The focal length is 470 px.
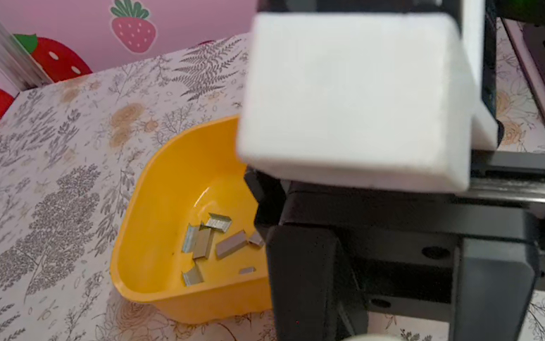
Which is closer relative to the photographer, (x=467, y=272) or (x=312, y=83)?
(x=312, y=83)

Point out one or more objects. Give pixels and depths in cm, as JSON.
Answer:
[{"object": "tray", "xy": [158, 206], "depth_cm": 45.3}]

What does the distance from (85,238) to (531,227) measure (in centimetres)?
48.8

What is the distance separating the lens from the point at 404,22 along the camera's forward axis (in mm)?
62

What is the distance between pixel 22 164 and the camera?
0.68 m

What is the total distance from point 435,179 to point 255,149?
0.03 m

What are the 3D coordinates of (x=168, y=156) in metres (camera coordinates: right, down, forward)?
(-0.089, -0.014, 0.466)

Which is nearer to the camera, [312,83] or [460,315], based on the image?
[312,83]

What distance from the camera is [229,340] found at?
0.39 m

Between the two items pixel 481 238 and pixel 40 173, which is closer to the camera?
pixel 481 238

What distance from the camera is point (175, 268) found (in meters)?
0.45

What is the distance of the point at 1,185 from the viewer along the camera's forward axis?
66.2cm

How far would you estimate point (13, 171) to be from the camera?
67.5cm

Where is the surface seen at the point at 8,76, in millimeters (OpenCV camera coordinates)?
(-406, -147, 854)

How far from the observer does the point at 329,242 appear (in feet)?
0.44

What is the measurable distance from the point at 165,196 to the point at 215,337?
130mm

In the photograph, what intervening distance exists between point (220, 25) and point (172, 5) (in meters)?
0.07

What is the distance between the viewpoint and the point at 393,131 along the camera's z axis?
0.06m
